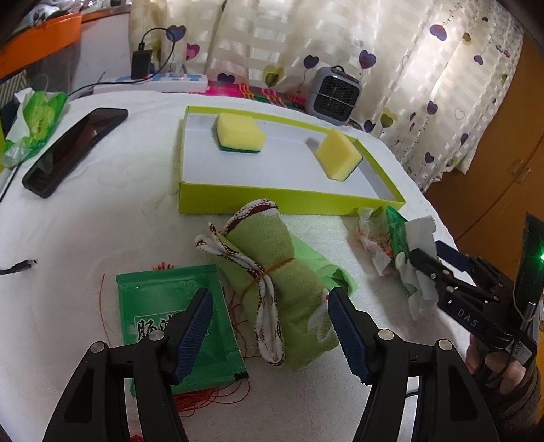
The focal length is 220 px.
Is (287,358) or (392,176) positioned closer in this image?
(287,358)

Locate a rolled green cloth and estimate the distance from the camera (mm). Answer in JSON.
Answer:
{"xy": [281, 277], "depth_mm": 124}

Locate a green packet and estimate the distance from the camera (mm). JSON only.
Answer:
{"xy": [158, 298], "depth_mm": 116}

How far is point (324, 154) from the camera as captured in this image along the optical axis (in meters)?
0.283

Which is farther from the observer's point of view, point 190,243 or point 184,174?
point 184,174

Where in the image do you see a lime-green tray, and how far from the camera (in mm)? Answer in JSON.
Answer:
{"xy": [291, 203], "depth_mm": 197}

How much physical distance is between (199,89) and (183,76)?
60 mm

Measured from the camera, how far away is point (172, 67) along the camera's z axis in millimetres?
372

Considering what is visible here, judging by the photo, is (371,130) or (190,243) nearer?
(190,243)

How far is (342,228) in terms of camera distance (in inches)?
9.05

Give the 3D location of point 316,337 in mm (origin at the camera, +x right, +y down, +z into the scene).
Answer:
(25, 66, 109)

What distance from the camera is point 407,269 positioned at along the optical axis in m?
0.190

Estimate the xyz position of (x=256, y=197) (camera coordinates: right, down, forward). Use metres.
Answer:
(-0.012, -0.019, 0.179)

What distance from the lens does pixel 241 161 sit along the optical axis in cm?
23.8

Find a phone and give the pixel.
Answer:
(75, 146)

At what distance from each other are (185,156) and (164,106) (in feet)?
0.499

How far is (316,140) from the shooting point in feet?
1.060

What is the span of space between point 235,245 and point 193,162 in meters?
0.124

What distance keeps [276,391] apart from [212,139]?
26.4 cm

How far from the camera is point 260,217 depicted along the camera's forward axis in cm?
13.7

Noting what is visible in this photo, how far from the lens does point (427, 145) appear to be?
0.745m
